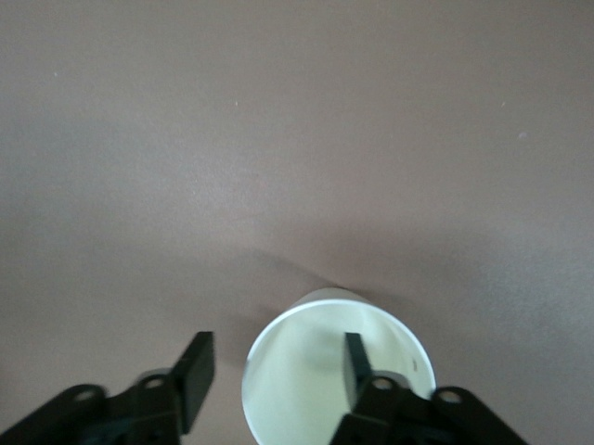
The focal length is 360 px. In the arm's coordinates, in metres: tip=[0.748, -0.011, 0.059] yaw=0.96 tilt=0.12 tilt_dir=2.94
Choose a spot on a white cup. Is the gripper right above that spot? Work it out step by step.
White cup: pixel (293, 393)
Going straight down, the gripper lands at: (287, 333)
Error right in the image ≈ 0.006 m
Error up in the image ≈ -0.025 m
Image right, in the arm's axes = (cos(yaw), sin(yaw)) = (cos(0.96), sin(0.96)) = (0.574, 0.819)
Image up, in the arm's axes = (-sin(yaw), cos(yaw)) = (-0.819, 0.574)
Move = error right × image right + error up × image up = 0.006 × (0.574, 0.819) + (-0.025) × (-0.819, 0.574) = (0.024, -0.009) m
New position = tip + move = (0.748, -0.011) + (0.024, -0.009) = (0.772, -0.020) m
Distance to move = √(0.024² + (-0.009)²) = 0.026 m
Lined up (within 0.02 m)? 0.026 ≥ 0.02, so no
